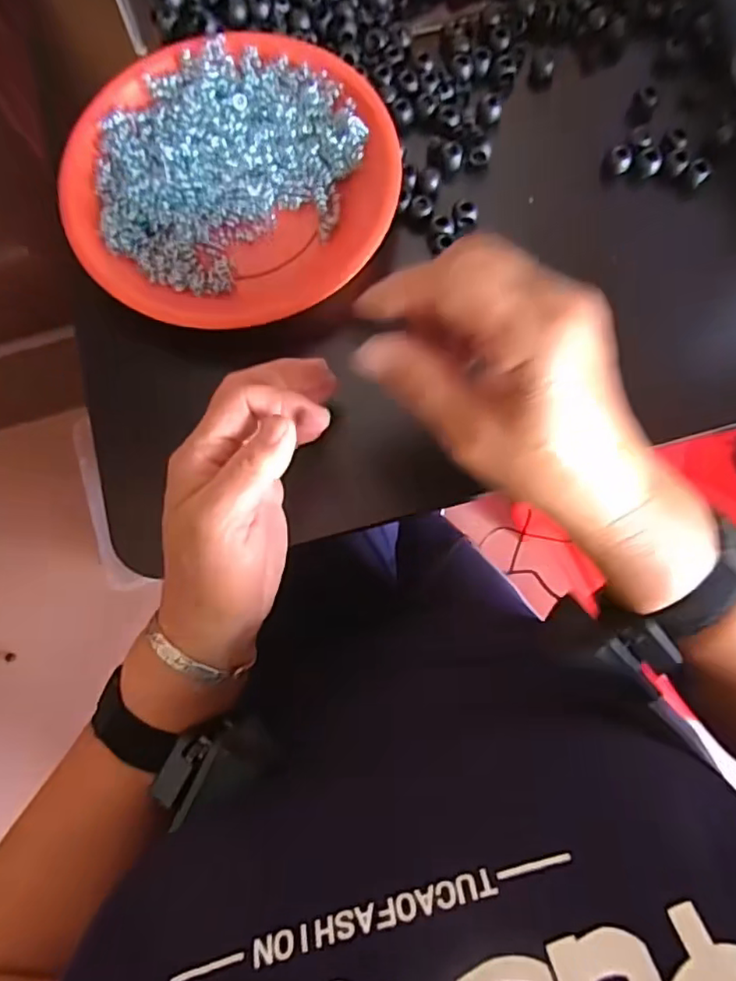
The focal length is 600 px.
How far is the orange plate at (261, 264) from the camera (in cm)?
35.6
